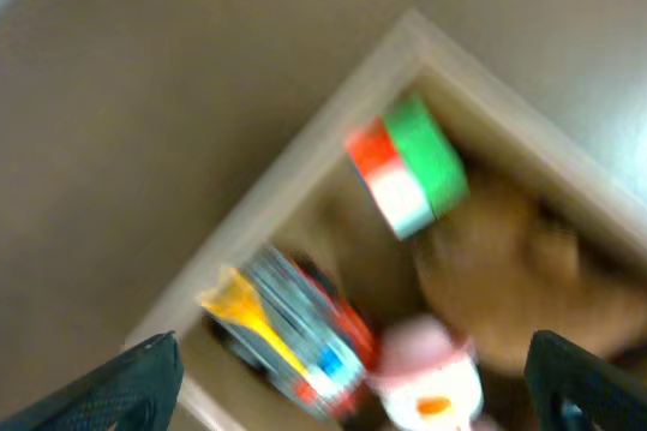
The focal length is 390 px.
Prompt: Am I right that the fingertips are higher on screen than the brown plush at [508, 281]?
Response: No.

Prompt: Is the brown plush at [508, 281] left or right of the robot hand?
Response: Right.

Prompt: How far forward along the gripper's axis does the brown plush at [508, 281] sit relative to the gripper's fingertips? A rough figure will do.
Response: 9 cm.

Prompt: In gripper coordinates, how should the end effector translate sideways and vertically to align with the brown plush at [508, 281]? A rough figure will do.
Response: Right by 8 cm and down by 4 cm.

